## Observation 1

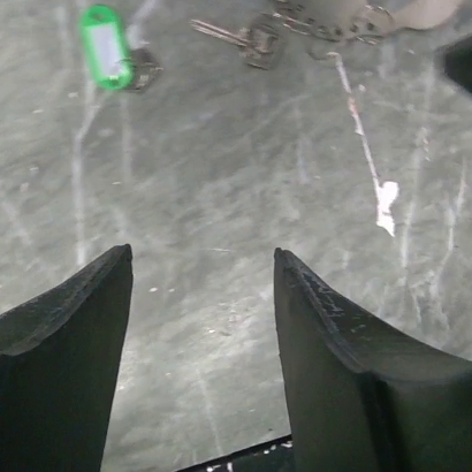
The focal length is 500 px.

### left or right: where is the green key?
Left

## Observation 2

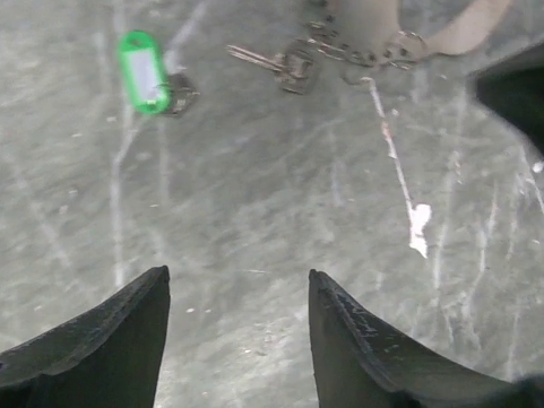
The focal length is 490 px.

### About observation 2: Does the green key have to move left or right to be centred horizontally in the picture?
Right

